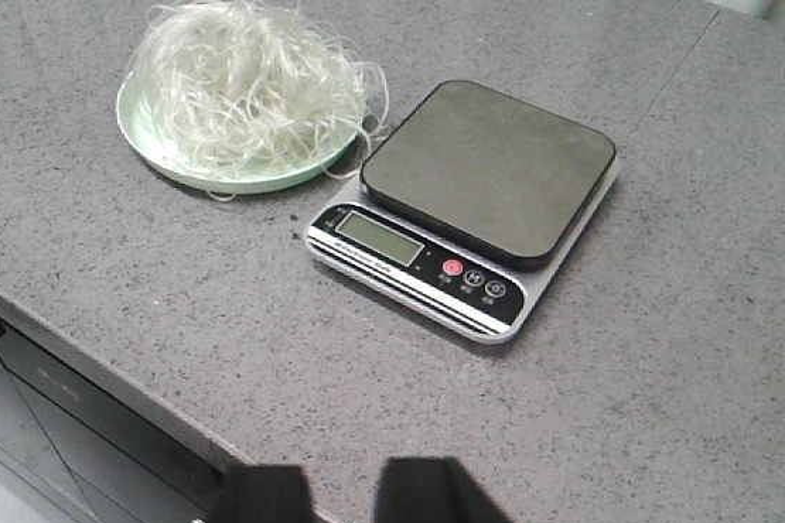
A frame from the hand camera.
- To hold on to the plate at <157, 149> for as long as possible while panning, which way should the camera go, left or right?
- Left.
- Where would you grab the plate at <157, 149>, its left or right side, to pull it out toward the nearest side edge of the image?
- Left.
